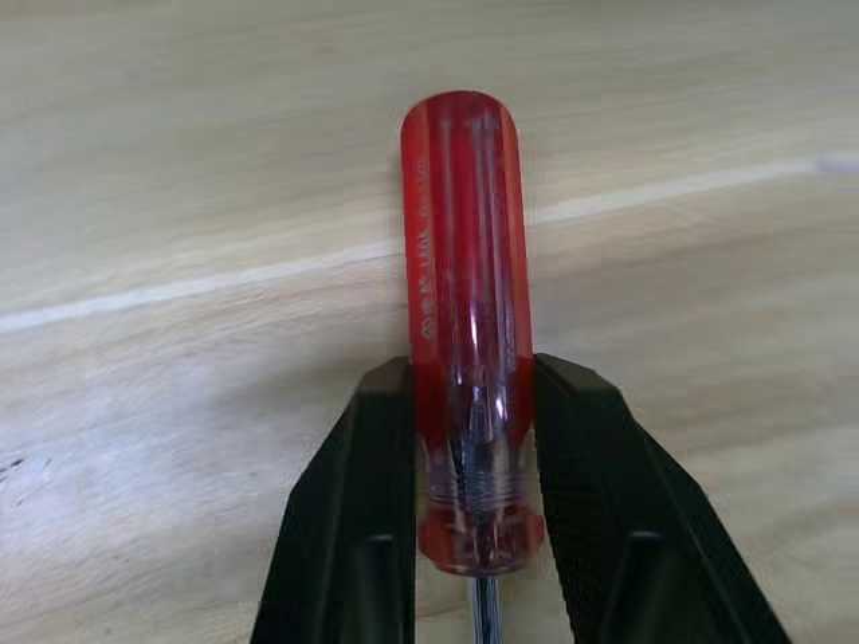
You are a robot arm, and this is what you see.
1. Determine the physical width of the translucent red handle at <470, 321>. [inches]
Around 0.8in across.
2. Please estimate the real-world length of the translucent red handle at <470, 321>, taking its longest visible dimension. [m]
Roughly 0.086m at its longest.
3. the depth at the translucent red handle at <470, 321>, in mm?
Estimated at 92mm.
